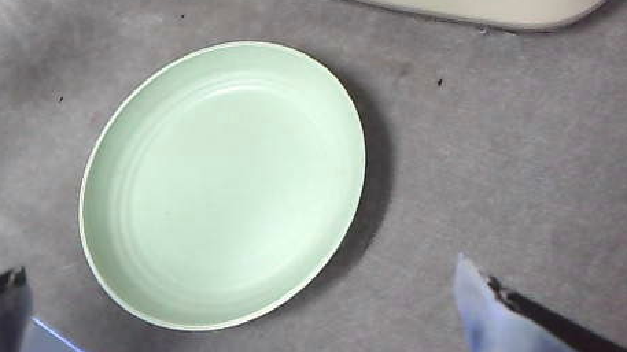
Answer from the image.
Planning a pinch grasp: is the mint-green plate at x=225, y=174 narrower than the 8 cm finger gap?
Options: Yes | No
No
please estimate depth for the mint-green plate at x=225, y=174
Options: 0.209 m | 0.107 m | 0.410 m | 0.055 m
0.410 m
